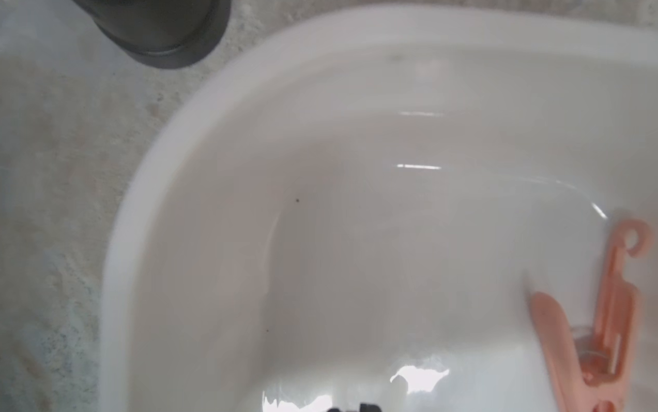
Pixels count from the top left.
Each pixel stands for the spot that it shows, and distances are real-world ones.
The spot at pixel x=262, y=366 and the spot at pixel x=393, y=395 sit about 0.049 m from each other.
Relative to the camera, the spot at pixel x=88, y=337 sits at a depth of 0.126 m.
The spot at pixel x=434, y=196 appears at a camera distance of 0.120 m.
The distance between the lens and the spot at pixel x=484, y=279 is 0.122 m.
